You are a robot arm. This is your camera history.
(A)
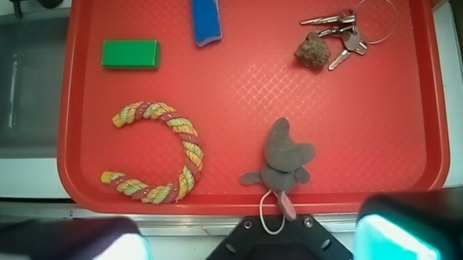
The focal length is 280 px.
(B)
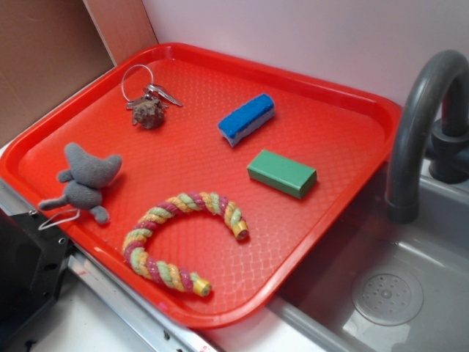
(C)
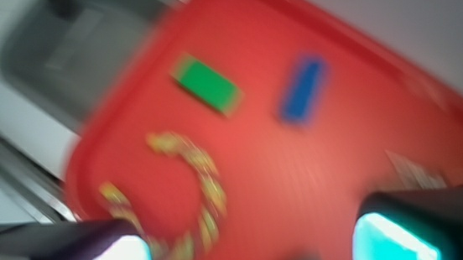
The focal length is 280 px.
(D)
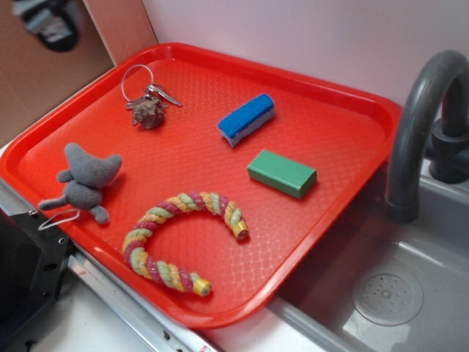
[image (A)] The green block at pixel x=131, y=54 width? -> ~0.031 metres
